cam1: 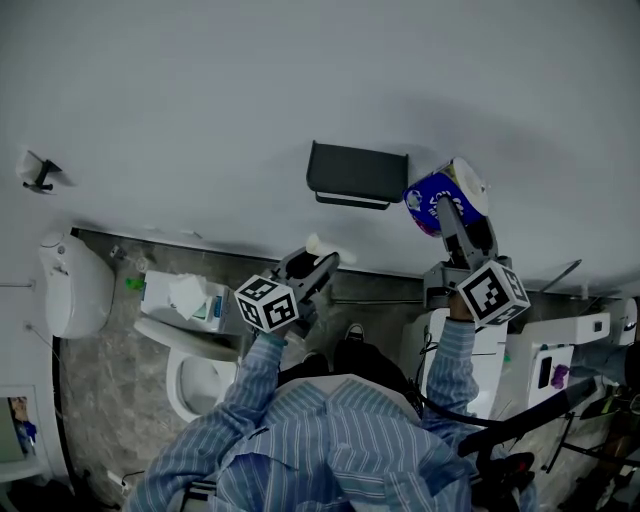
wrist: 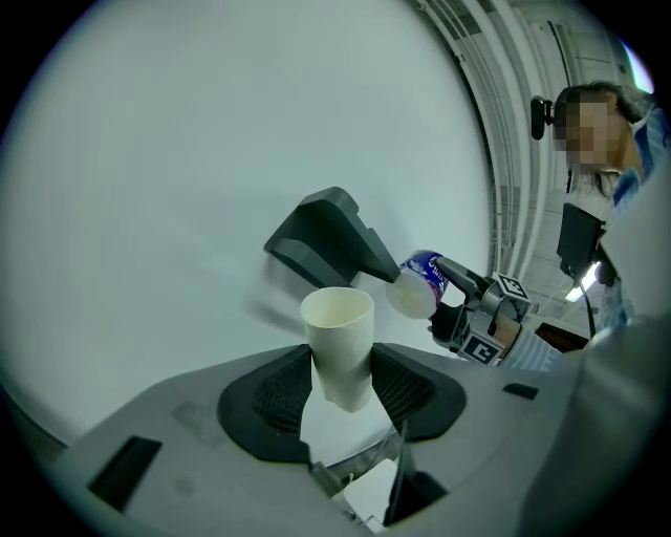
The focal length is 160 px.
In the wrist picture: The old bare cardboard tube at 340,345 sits 7.7 centimetres from the camera.
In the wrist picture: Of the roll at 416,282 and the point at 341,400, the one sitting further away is the roll at 416,282.
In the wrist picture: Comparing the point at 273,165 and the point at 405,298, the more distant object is the point at 405,298.
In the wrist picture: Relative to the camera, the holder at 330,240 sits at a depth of 25.7 centimetres.
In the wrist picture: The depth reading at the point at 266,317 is 22.9 centimetres.
